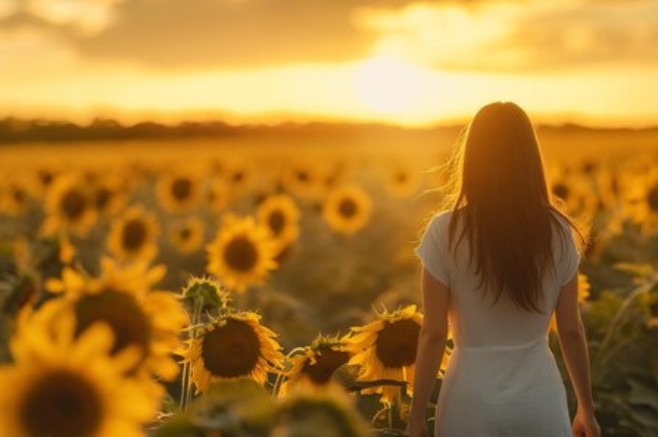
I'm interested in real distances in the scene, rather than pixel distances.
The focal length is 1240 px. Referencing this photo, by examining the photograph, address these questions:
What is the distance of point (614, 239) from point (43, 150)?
35.5m

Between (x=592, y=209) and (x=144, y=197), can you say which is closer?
(x=592, y=209)

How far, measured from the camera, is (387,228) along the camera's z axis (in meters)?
16.5

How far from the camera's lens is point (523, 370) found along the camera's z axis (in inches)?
165

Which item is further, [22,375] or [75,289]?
[75,289]

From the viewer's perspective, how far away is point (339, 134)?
74.2 metres

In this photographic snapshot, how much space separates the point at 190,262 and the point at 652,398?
862cm

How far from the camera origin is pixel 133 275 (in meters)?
2.81

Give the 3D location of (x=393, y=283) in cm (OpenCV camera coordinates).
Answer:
(65, 65, 1237)

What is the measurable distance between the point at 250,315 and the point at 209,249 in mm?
3896

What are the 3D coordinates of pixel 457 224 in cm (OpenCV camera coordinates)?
(44, 2, 427)

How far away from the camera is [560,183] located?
40.6ft

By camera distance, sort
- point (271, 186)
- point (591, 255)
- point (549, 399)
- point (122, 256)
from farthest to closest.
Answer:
point (271, 186), point (122, 256), point (591, 255), point (549, 399)

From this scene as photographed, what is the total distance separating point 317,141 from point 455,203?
60.4 m

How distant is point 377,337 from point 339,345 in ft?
0.63

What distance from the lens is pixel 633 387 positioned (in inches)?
249

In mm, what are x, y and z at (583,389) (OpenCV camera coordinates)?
(901, 604, 4358)

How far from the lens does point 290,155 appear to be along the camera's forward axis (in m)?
29.7

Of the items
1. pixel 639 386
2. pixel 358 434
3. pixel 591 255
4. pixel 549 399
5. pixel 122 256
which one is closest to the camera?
pixel 358 434

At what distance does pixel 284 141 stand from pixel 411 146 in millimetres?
21051

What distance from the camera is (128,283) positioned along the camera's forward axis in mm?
2780

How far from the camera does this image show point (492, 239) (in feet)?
13.7

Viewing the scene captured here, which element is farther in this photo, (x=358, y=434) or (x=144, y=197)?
(x=144, y=197)
